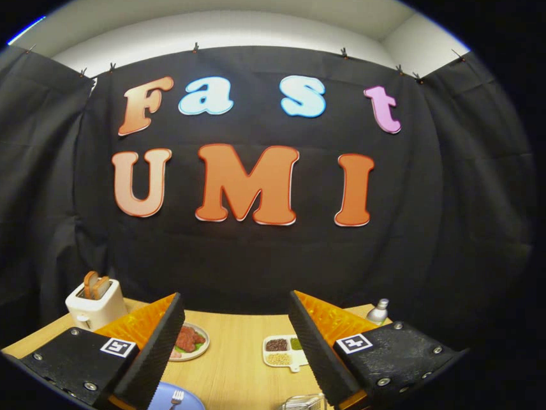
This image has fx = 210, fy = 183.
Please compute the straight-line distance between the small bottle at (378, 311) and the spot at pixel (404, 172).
Approximately 0.643 m.
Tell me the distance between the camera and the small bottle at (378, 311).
Estimated at 0.438 m.
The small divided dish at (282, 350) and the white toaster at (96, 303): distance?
Approximately 0.502 m.
